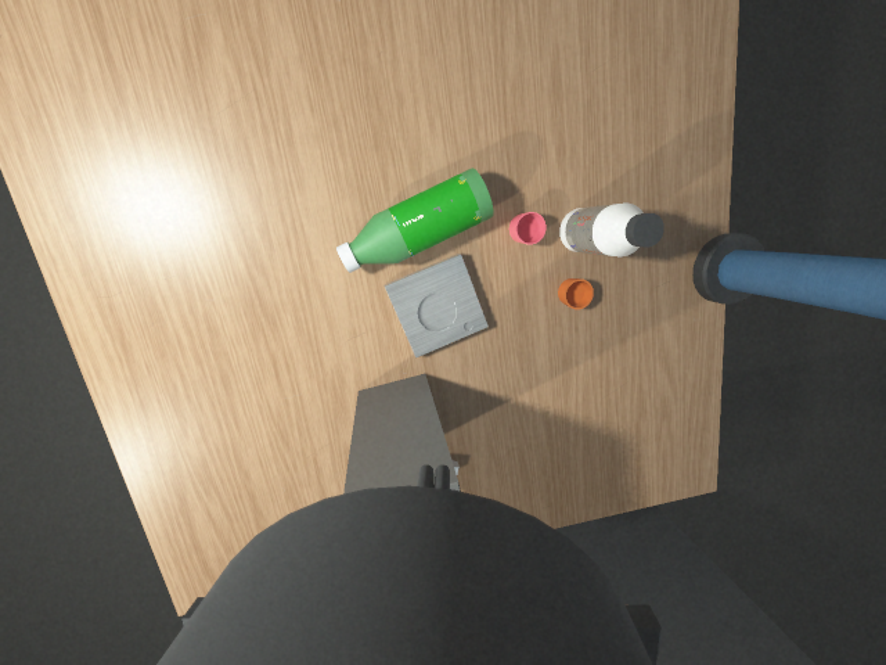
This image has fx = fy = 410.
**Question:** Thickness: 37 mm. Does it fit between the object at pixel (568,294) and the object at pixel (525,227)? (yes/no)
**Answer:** yes

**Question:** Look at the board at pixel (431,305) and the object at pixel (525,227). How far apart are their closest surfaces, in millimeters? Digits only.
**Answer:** 65

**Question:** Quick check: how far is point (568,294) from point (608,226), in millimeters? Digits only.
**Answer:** 125

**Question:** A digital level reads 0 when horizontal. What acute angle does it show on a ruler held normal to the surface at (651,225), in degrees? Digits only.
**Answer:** 90

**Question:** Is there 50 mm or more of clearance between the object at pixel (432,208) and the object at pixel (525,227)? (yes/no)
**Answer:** no

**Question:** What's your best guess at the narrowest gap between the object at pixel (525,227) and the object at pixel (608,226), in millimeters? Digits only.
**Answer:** 29

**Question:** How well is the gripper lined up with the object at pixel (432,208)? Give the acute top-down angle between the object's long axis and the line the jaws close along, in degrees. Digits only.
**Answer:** 24

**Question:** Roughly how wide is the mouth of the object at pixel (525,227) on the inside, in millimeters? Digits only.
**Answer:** 33

